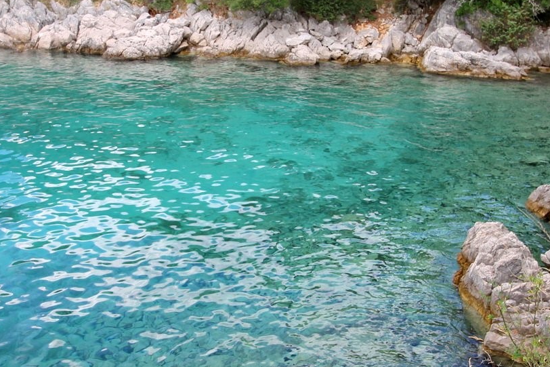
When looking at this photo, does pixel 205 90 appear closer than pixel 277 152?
No

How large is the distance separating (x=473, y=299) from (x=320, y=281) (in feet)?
8.82

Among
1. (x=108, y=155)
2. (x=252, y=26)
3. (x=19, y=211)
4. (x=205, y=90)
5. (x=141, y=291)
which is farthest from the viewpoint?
(x=252, y=26)

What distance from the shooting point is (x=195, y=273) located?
10.4m

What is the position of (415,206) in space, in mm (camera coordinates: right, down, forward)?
(3454, 568, 13718)

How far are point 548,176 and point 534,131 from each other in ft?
16.3

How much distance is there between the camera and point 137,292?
9.80m

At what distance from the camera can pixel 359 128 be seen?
20517 millimetres

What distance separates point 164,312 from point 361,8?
32049mm

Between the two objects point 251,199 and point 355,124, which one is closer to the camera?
point 251,199

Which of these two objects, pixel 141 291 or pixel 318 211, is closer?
pixel 141 291

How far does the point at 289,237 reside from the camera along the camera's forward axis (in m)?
12.0

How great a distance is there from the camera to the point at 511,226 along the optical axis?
12445 millimetres

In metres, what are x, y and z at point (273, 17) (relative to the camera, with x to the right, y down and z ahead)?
(-0.12, -10.96, 36.62)

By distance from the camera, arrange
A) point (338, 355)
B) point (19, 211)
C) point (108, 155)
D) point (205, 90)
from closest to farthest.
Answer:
point (338, 355) < point (19, 211) < point (108, 155) < point (205, 90)

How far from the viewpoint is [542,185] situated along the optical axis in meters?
13.7

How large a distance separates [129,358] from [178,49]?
102 ft

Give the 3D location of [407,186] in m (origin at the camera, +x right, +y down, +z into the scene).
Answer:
(3.57, 0.07, 15.06)

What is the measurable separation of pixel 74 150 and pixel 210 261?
874 centimetres

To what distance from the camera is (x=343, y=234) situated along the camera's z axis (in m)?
12.2

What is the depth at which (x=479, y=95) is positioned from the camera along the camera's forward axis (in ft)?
85.3

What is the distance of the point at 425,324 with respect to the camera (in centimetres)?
911

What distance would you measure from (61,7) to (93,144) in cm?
2784
